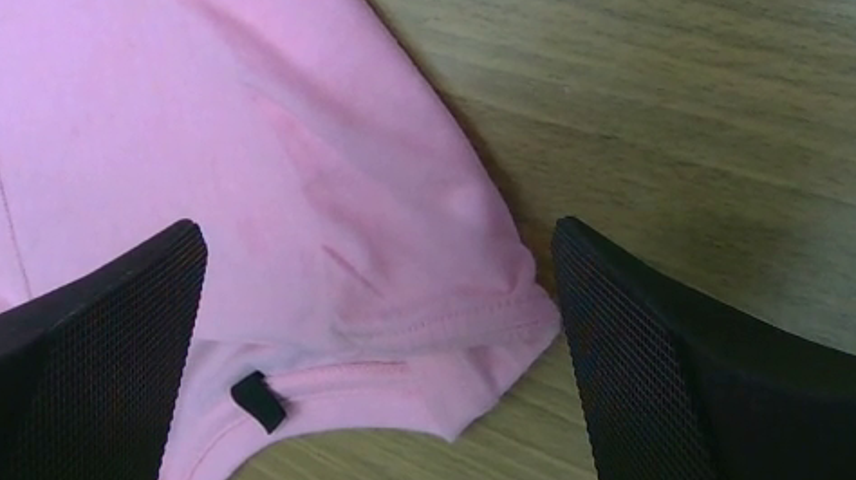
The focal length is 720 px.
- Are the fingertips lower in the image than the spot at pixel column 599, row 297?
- nope
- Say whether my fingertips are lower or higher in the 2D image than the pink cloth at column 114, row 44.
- lower
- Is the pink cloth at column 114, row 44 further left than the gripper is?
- yep
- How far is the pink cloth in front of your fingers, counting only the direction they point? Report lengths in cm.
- approx. 9.6cm
